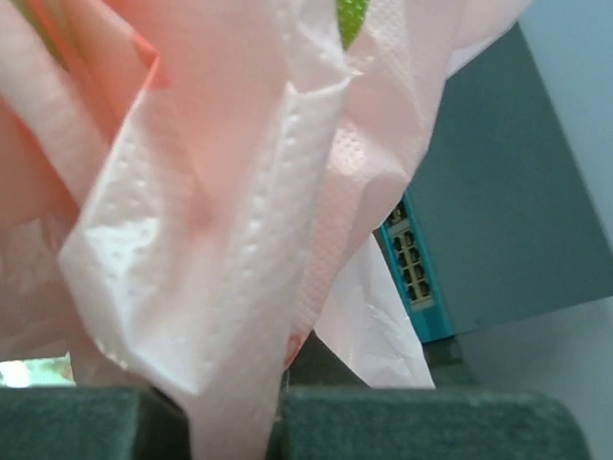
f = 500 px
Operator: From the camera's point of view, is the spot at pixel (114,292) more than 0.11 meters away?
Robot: no
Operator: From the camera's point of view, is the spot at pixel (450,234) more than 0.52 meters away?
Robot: no
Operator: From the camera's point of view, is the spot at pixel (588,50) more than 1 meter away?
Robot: no
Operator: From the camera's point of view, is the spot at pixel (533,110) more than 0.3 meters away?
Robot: yes
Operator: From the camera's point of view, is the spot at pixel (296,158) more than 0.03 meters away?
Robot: yes
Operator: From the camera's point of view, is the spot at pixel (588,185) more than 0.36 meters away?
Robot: yes
